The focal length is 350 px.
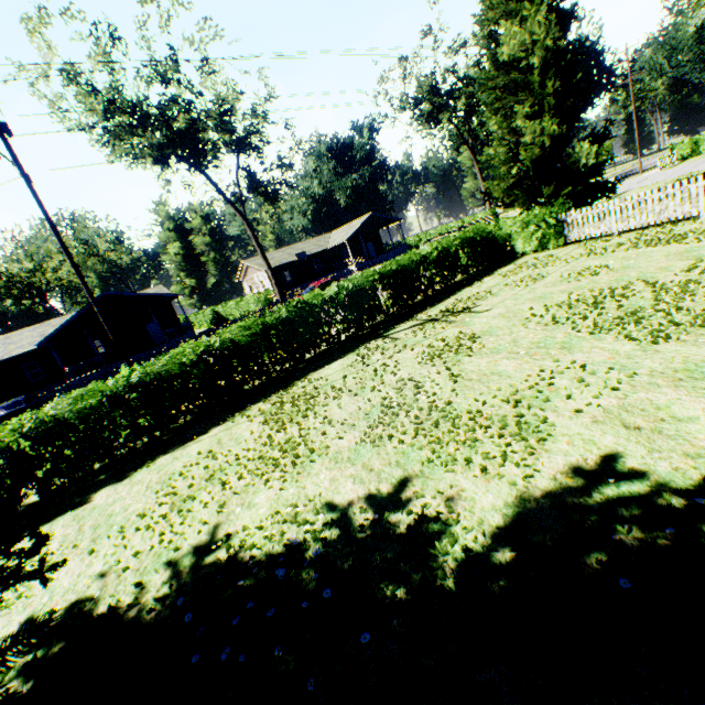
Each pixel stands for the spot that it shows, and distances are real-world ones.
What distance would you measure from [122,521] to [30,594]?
4.54ft

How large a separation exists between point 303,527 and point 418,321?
29.3 ft

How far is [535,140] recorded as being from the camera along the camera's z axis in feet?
62.4

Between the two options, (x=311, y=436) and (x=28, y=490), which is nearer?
(x=311, y=436)

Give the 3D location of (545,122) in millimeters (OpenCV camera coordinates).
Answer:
(9752, -11586, 17781)

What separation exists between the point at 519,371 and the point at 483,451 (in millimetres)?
2317

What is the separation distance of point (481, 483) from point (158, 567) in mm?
4383

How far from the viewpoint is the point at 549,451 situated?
13.9 feet

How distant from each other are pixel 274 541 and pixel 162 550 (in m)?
1.93

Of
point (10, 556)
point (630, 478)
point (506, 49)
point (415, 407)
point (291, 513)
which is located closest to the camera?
point (10, 556)

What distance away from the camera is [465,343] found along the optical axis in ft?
27.7

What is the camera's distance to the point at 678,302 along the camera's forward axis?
670 cm

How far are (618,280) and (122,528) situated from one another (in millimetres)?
12168

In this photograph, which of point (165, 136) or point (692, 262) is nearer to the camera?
point (692, 262)

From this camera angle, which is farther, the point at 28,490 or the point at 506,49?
the point at 506,49

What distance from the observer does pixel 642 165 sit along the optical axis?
51.7 m

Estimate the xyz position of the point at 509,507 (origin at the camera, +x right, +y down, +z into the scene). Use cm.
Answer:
(164, 162, 369)

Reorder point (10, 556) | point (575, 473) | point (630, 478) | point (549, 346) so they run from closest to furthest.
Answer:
1. point (10, 556)
2. point (630, 478)
3. point (575, 473)
4. point (549, 346)

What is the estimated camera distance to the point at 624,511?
321cm

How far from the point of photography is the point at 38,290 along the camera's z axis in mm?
59469

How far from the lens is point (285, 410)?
8547 mm

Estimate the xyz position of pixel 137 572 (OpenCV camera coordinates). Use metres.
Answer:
(-2.93, 2.99, 4.79)

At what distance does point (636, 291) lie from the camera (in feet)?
26.1
